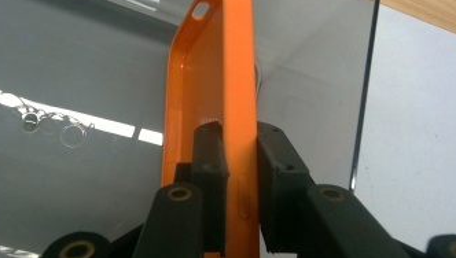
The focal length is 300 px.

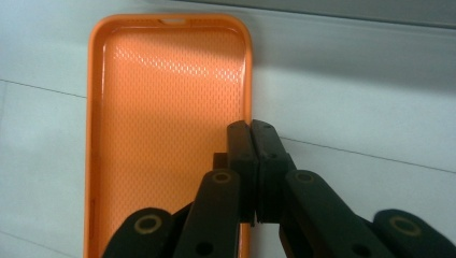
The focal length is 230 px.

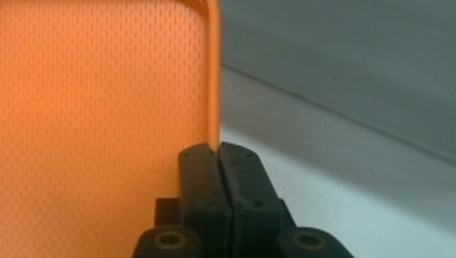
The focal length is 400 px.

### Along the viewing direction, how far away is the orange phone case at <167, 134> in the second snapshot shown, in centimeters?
Estimated at 10 cm.

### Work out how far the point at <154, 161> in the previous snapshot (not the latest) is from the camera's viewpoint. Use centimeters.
Close to 11 cm.

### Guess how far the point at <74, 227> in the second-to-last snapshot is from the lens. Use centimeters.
It's roughly 14 cm from the lens.

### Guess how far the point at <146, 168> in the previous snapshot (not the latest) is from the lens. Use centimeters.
The point at <146, 168> in the previous snapshot (not the latest) sits about 11 cm away.

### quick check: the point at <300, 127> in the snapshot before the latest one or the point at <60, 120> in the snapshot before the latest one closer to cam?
The point at <300, 127> in the snapshot before the latest one is closest.

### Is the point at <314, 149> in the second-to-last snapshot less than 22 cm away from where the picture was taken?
Yes

